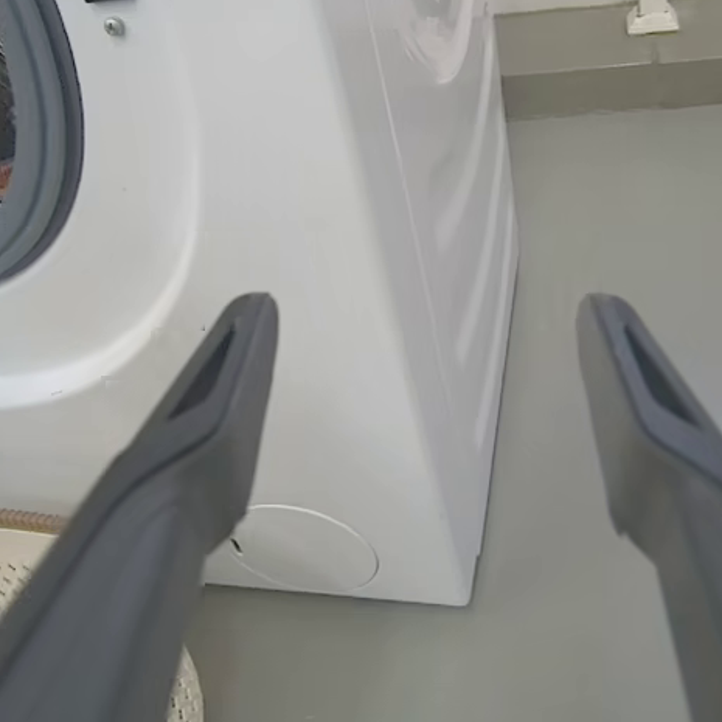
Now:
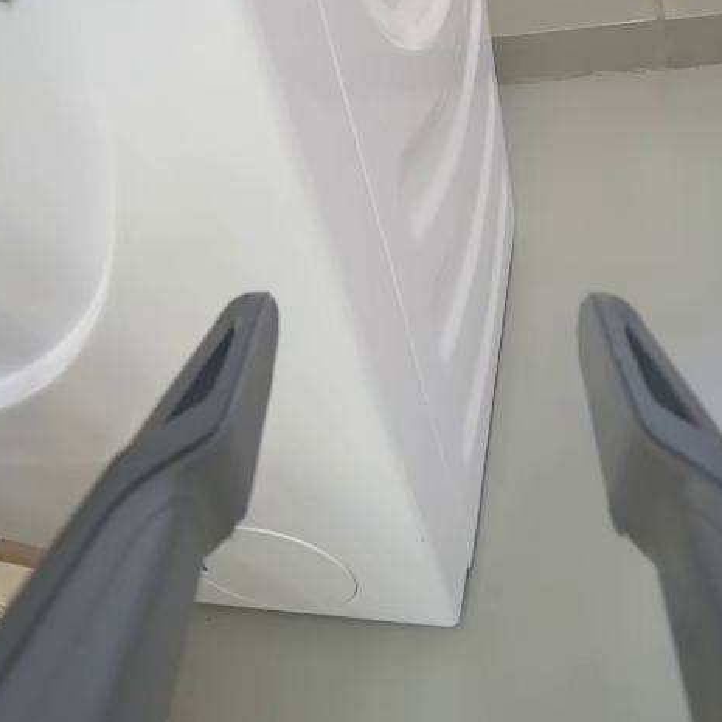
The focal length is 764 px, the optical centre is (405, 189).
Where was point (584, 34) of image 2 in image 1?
[585, 75]
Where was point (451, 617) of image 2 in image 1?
[463, 597]
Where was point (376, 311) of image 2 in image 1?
[410, 306]
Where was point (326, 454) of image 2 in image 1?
[361, 434]
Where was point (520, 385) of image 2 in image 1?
[525, 396]
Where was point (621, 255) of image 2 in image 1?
[619, 279]
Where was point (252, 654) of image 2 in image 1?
[277, 634]
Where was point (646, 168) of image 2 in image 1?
[642, 200]
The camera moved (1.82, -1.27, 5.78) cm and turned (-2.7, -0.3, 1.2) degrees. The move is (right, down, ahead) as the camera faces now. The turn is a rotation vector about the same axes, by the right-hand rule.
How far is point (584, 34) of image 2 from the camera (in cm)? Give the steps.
In image 1: (585, 75)
Lens distortion: small
Without the rotation = (585, 75) rotated by (2.7, 0.3, -1.2) degrees = (588, 34)
Shift in x = 588 − 584 = 4 px, too small to triangulate
Depth by eye ≈ 98.4 cm
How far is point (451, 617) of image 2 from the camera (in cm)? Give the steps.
In image 1: (463, 597)
Lens distortion: small
Without the rotation = (463, 597) rotated by (2.7, 0.3, -1.2) degrees = (474, 551)
Shift in y = 551 − 617 = -66 px
Pixels from centre = 551 − 189 = 362 px
Depth = (focal length × move down − pixels from centre × move ahead) / shift = (764 × (-1.27) − 362 × 5.78) / (-66) = (-970.28 − 2092.36) / (-66) = -3062.64 / (-66) = 46.4 cm
